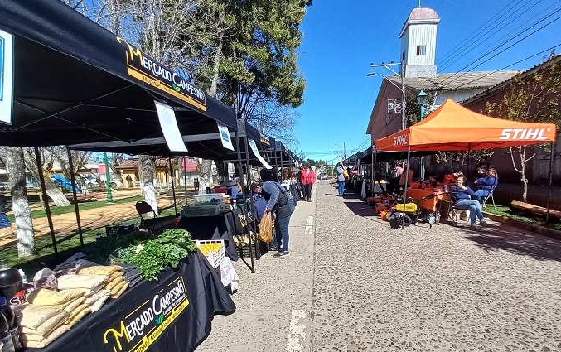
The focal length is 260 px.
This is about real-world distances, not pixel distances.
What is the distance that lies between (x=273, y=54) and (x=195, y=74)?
15.6 feet

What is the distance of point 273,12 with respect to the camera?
40.8 ft

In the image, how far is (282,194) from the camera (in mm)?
5106

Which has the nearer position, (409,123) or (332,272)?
(332,272)

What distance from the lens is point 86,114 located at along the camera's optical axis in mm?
3529

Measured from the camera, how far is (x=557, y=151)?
371 inches

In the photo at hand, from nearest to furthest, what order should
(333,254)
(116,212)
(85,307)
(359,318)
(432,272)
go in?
(85,307), (359,318), (432,272), (333,254), (116,212)

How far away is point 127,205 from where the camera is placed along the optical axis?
16.7 m

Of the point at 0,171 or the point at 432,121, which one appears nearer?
the point at 432,121

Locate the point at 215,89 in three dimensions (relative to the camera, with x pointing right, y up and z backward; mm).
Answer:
(-2932, 3903, -12181)

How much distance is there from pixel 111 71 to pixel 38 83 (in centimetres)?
91

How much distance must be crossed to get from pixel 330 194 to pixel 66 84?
55.5 feet

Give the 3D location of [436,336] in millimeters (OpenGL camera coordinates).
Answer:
(1588, -1636, -2544)

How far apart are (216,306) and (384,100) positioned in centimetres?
3460

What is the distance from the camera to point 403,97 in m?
15.7

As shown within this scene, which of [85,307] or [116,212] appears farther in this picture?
[116,212]

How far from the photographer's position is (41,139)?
4.47 m

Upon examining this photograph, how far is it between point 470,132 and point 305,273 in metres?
5.24

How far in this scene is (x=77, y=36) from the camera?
1.75m

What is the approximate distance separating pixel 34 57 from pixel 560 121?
11419mm

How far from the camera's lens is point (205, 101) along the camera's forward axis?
11.4ft

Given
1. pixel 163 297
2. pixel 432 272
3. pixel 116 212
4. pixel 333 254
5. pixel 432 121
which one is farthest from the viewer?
pixel 116 212

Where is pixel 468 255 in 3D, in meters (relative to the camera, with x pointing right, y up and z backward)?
(3.53, -1.49, -4.68)
